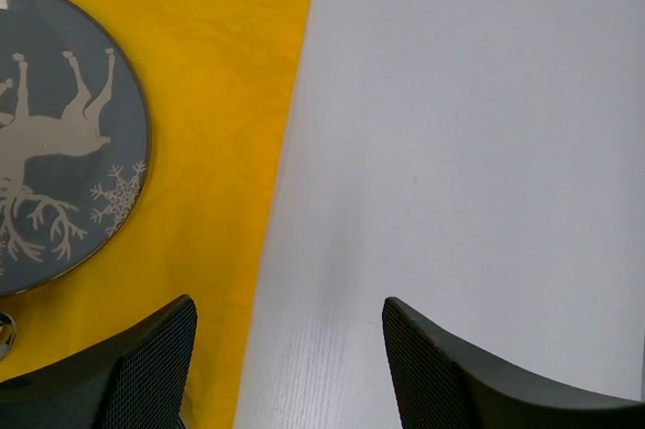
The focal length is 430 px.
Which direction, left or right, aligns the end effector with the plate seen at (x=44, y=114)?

Left.

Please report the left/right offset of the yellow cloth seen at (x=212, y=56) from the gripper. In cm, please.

Left: 5.8 cm.

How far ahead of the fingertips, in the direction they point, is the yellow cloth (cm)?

23.2 cm.

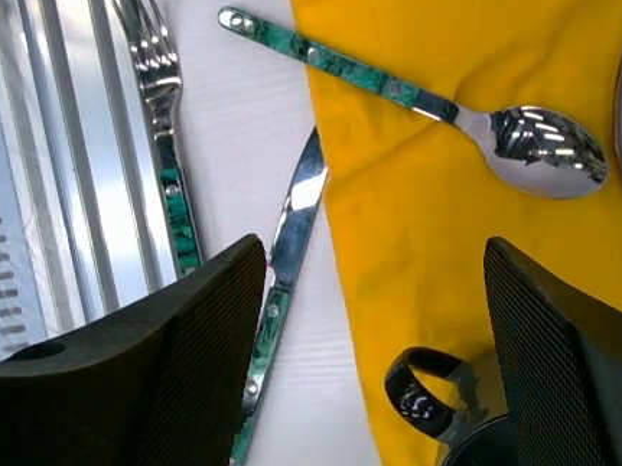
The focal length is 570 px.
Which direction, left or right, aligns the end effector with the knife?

Left.

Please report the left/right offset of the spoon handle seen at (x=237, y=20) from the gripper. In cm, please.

Left: 7.5 cm.

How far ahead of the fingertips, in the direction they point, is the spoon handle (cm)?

17.5 cm.

